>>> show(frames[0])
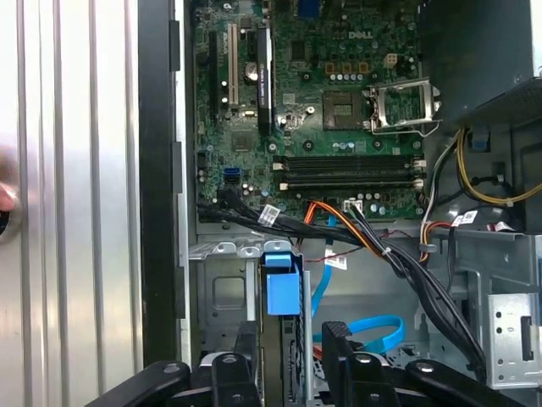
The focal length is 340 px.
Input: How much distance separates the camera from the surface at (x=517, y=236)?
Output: Approx. 23.1 cm
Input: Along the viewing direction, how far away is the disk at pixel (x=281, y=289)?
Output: Approx. 21.6 cm
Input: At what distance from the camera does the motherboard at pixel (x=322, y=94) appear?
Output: Approx. 36.1 cm
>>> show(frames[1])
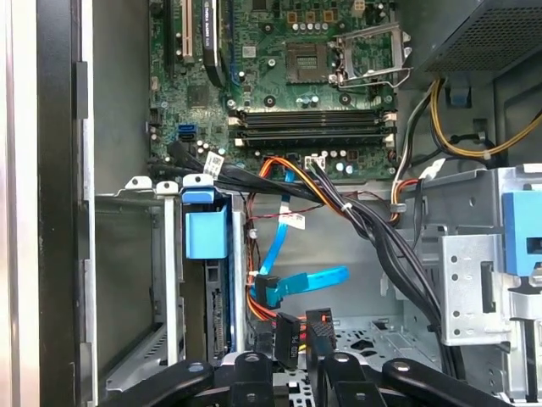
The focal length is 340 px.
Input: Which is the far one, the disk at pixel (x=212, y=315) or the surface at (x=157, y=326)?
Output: The surface at (x=157, y=326)
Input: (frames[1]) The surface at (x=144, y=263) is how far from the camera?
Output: Approx. 31.9 cm
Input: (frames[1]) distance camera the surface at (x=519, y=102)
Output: Approx. 31.0 cm
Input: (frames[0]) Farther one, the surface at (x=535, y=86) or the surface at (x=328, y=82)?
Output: The surface at (x=328, y=82)
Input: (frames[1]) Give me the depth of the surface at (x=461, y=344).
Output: Approx. 18.3 cm
